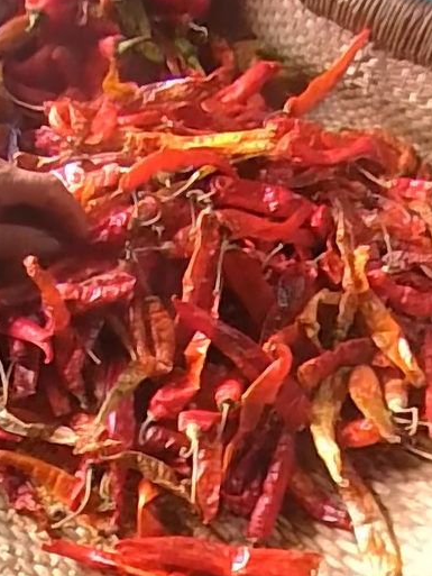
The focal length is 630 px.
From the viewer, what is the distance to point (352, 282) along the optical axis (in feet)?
1.367

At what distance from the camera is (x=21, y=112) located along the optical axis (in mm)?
511

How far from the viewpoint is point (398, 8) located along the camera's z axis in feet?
1.674

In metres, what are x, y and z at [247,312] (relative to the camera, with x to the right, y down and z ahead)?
(0.020, 0.017, 0.412)

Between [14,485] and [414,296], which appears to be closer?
[14,485]

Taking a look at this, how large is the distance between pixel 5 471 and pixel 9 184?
172 mm

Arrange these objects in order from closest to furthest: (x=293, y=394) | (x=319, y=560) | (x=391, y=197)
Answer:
(x=319, y=560) → (x=293, y=394) → (x=391, y=197)

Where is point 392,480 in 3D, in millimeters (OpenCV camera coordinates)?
(105, 115, 375)

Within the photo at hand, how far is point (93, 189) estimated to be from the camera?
41.8 cm

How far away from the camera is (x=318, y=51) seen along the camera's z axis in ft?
1.976

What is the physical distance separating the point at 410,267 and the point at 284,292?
0.103m

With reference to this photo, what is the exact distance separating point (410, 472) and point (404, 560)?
0.187ft

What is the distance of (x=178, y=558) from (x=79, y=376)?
12.2 centimetres

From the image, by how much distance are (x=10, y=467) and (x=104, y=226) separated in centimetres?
16.1

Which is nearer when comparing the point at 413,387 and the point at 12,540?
the point at 12,540

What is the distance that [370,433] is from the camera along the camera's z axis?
366 millimetres

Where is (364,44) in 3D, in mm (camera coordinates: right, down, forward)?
(122, -200, 549)

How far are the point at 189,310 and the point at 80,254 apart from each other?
8.8 centimetres

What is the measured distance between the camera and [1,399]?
362 mm

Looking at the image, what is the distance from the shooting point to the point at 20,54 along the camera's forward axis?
538 mm

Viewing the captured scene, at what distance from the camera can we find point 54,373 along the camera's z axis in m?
0.377

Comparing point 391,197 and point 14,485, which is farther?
point 391,197

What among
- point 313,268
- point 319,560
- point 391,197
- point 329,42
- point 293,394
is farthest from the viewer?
point 329,42
